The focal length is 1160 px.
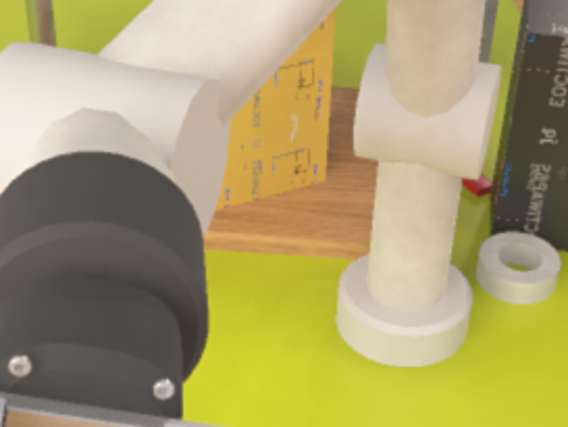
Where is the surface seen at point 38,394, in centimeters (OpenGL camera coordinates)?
(-5.9, -4.4, -28.3)

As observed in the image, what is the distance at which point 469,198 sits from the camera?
89.3 cm

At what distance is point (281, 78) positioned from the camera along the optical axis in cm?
80.3

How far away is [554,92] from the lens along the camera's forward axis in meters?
0.767

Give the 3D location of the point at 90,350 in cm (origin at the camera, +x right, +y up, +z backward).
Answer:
(-4.6, -3.3, -28.3)

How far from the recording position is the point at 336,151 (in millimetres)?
911

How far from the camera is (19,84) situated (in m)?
0.409

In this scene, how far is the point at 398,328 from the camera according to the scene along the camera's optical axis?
0.720 metres

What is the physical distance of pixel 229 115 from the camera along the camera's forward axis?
442 mm

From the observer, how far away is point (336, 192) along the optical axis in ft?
2.839

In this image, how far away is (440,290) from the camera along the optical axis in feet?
2.404
